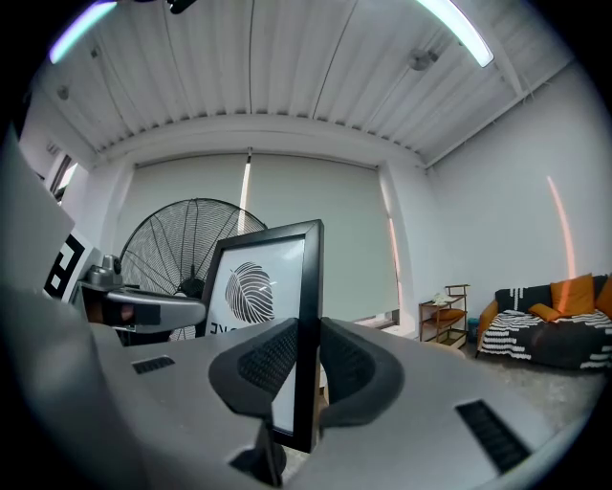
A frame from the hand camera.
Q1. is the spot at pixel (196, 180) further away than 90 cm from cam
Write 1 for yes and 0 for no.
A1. 1

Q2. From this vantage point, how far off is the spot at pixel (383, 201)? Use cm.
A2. 204.1 cm

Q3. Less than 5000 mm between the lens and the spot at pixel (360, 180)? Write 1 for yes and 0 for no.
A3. 1

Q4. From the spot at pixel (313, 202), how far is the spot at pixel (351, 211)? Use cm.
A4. 52.6 cm

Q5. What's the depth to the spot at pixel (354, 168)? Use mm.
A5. 2049 mm

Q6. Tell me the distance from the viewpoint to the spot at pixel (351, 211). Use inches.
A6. 72.6 in

